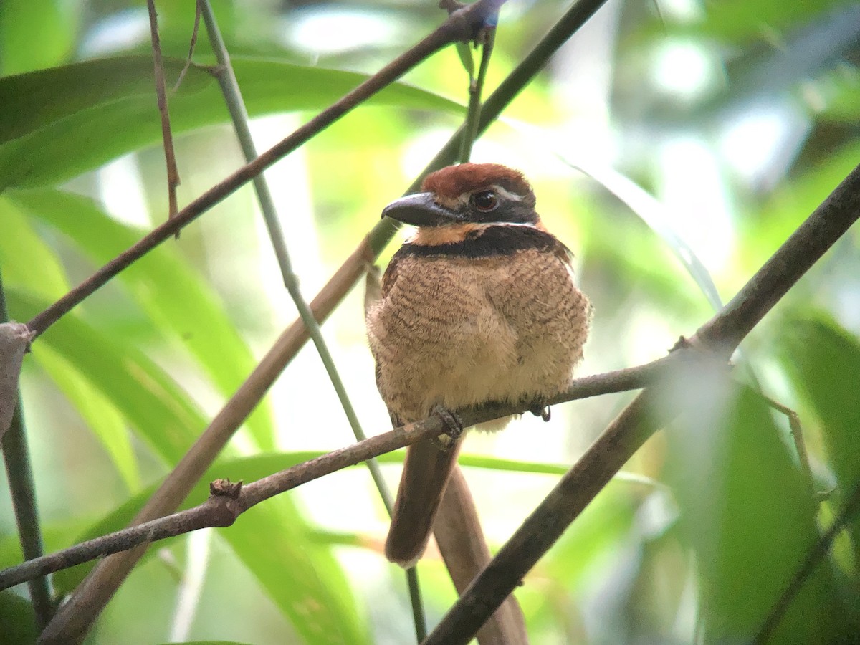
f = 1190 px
the bird z-depth (centimetres): 37
range to the point at [398, 214] (centimetres): 39
lens-to-point at [742, 448] distance (centimetres): 22
range the point at [742, 448] to the point at [448, 362] (centimetres): 16
the point at [398, 214] → the bird near [469, 324] length (centimetres): 4
distance camera to the point at [448, 362] (centimetres): 37
range to the point at [481, 231] (centimetres): 41
